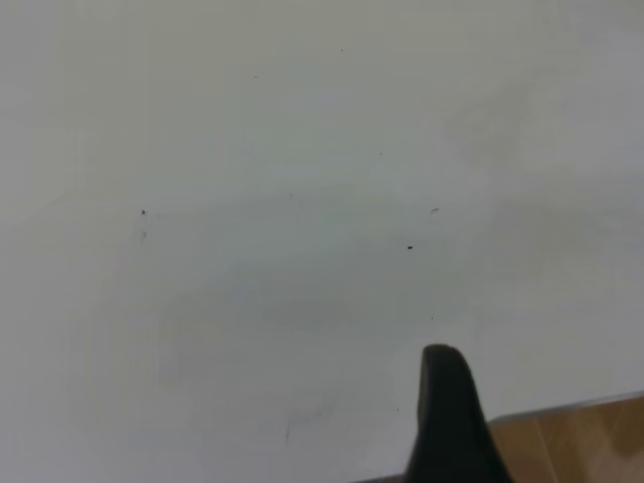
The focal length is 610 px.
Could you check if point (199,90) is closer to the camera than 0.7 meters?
Yes
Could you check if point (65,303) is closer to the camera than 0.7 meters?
Yes
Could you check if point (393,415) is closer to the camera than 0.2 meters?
No
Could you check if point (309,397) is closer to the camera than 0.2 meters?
No
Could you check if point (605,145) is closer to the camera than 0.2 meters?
No
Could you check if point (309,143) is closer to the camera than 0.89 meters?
Yes
